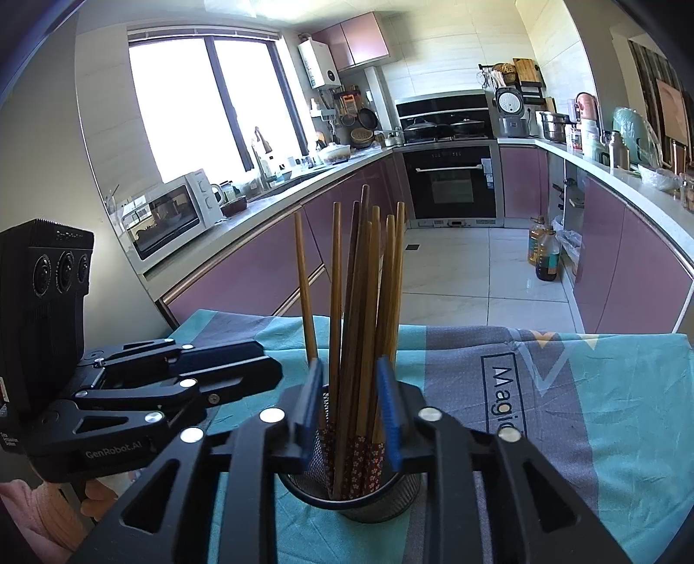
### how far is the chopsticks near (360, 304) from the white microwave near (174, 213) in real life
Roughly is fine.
908 mm

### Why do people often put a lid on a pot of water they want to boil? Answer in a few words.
To trap heat and boil faster

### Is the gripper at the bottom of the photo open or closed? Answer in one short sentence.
The gripper is open, with a gap between its two fingers.

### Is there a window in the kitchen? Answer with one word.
Yes

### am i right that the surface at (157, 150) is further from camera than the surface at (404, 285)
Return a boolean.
false

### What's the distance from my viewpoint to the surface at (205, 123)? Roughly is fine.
1185 mm

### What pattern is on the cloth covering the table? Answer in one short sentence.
The cloth has wide blocks of teal and grey with some printed lettering.

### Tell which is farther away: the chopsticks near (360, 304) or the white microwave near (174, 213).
the white microwave

